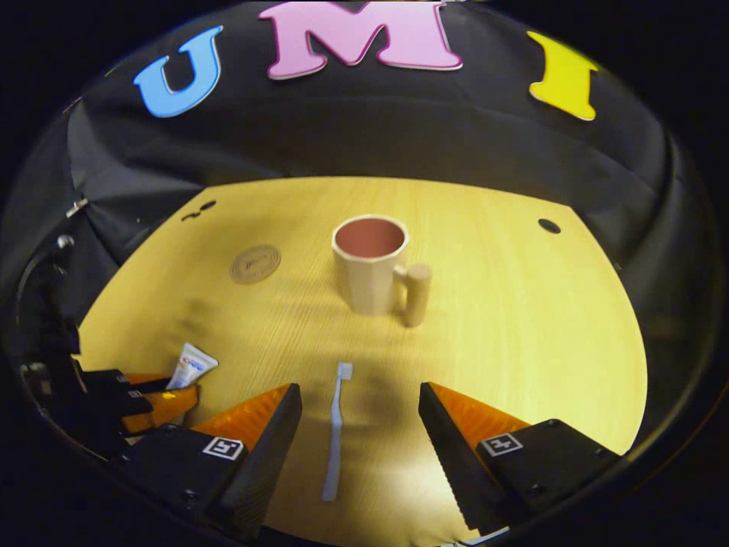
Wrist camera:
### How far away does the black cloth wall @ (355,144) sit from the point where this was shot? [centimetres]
around 48.5 centimetres

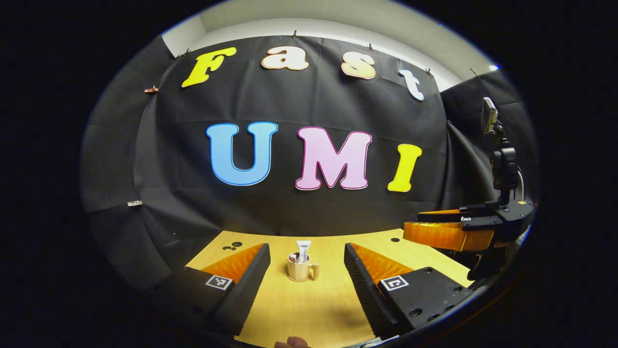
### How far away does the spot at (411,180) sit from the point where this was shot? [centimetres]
around 77.7 centimetres

